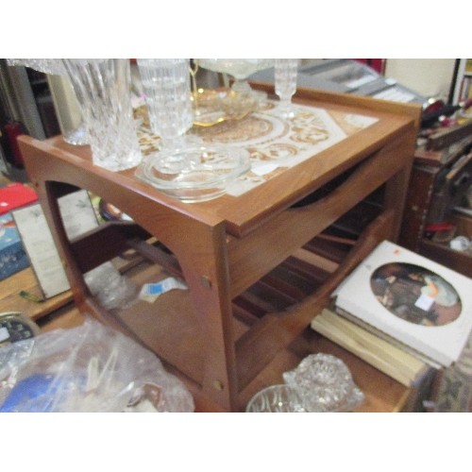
**Which of the pressed glass dish at 194,171 and the glass bowl at 277,400 is the physically bigger object?**
The pressed glass dish.

**How much is the distance from the glass bowl at 277,400 to the pressed glass dish at 194,171? Measure in meters.**
Close to 0.433m.

